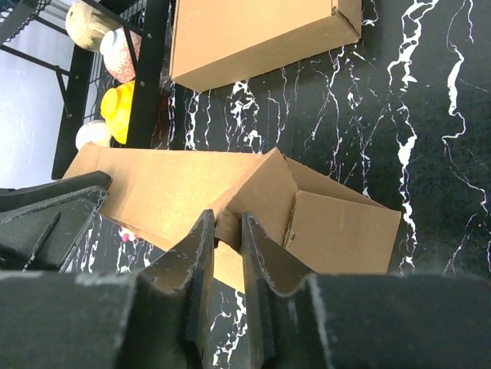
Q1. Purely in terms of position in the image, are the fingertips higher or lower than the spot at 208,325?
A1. higher

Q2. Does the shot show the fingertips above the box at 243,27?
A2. no

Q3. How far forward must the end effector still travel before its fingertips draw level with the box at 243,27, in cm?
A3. approximately 29.9 cm

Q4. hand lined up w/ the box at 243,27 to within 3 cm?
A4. no

